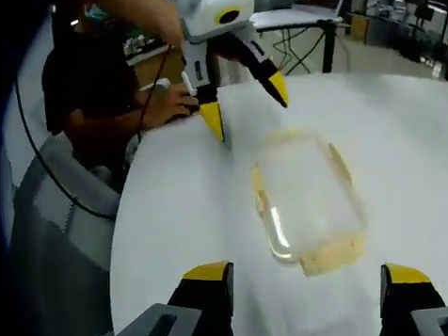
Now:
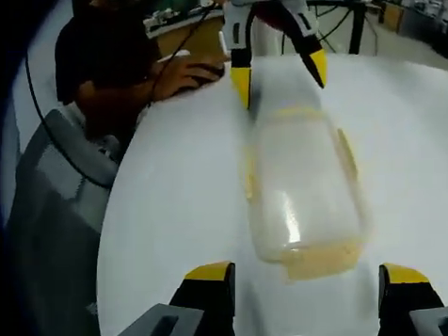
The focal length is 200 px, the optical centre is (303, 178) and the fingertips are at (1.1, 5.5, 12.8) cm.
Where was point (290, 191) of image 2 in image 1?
[293, 201]
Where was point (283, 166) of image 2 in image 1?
[283, 180]
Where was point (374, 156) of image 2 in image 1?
[362, 164]
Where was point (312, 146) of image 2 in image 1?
[306, 161]
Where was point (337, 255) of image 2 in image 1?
[344, 249]
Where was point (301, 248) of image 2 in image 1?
[312, 247]
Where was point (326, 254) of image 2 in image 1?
[334, 250]
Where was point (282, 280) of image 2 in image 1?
[299, 277]
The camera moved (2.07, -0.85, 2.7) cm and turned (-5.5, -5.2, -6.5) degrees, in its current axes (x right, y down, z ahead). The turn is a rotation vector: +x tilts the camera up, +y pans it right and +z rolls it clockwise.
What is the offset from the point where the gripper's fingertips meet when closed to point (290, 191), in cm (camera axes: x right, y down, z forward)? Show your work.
In image 1: (293, 201)
Lens distortion: small
Without the rotation = (293, 201) rotated by (5.5, 5.2, 6.5) degrees = (310, 181)
Disparity in x = 310 - 290 = 20 px
Pixels from centre = 310 - 303 = 7 px
Depth = (focal length * move right - pixels from centre * move ahead) / disparity = (200 * 2.07 - 7 * 2.7) / 20 = (414 - 18.9) / 20 = 395.1 / 20 = 19.8 cm
Right of the camera = (x - centre x) * depth / focal length = (290 - 303) * 19.8 / 200 = -1.3 cm
Down from the camera = (y - centre y) * depth / focal length = (191 - 178) * 19.8 / 200 = 1.3 cm
Offset = (right, down, depth) - fingertips = (-1.3, 1.3, 19.8) - (1.1, 5.5, 12.8) = (-2.4, -4.2, 7.0) cm
Between the fingers? no
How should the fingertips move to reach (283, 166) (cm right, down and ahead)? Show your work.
In image 1: (283, 180)
Lens distortion: small
Without the rotation = (283, 180) rotated by (5.5, 5.2, 6.5) degrees = (302, 160)
Disparity in x = 302 - 283 = 19 px
Pixels from centre = 302 - 303 = -1 px
Depth = (focal length * move right - pixels from centre * move ahead) / disparity = (200 * 2.07 - (-1) * 2.7) / 19 = (414 - (-2.7)) / 19 = 416.7 / 19 = 21.9 cm
Right of the camera = (x - centre x) * depth / focal length = (283 - 303) * 21.9 / 200 = -2.2 cm
Down from the camera = (y - centre y) * depth / focal length = (166 - 178) * 21.9 / 200 = -1.3 cm
Offset = (right, down, depth) - fingertips = (-2.2, -1.3, 21.9) - (1.1, 5.5, 12.8) = (-3.3, -6.8, 9.1) cm
Between the fingers? no
